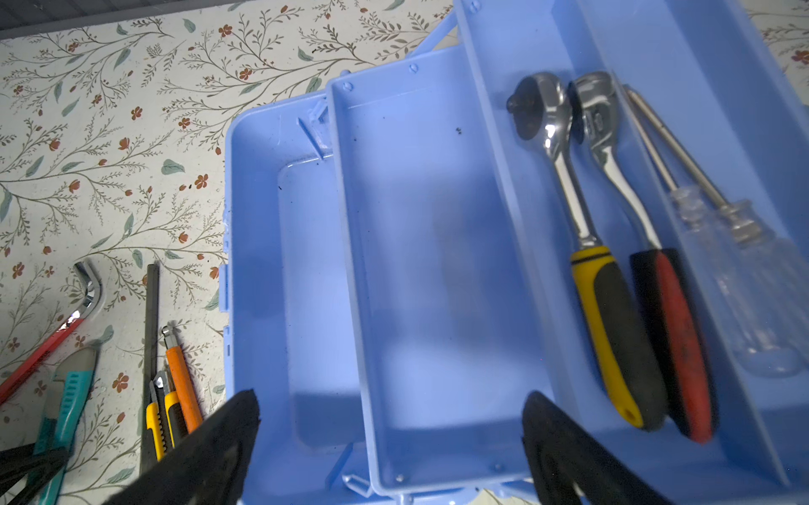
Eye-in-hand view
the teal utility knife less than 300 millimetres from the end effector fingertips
No.
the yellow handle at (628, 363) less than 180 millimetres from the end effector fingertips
Yes.
